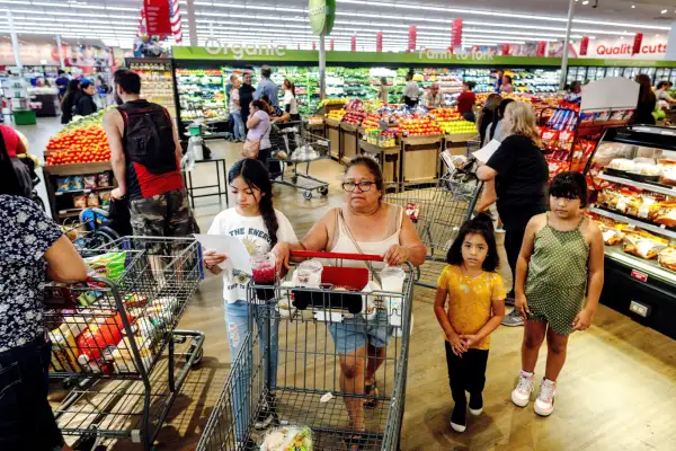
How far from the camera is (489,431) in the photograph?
247 cm

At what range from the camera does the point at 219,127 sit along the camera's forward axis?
1345 cm

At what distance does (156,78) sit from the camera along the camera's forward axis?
784 cm

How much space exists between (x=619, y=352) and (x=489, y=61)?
572 inches

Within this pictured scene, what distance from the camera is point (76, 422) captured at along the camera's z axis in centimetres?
254

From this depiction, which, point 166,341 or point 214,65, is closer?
point 166,341

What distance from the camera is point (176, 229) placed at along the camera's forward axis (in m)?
3.60

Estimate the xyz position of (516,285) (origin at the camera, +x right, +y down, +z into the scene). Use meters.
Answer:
(1.05, 0.35, 2.62)

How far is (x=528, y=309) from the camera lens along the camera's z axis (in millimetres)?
2570

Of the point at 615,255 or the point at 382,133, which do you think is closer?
the point at 615,255

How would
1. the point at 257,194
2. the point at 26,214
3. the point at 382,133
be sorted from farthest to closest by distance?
the point at 382,133 > the point at 257,194 > the point at 26,214

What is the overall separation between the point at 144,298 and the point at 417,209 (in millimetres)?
2364

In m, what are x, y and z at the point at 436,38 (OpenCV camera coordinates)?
(6.37, -12.05, 28.80)

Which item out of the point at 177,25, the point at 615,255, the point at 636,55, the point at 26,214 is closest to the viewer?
the point at 26,214

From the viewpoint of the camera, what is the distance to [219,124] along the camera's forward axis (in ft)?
44.2

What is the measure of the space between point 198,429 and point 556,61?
18.8m

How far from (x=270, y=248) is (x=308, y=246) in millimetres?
182

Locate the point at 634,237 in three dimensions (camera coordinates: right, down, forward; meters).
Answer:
(2.44, 0.10, 3.66)

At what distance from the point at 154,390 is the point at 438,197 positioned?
278 cm

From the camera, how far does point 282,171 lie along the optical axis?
7836 mm

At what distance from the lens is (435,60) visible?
14781 millimetres

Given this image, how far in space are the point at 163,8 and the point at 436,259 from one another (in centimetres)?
811

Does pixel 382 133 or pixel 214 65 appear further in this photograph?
pixel 214 65
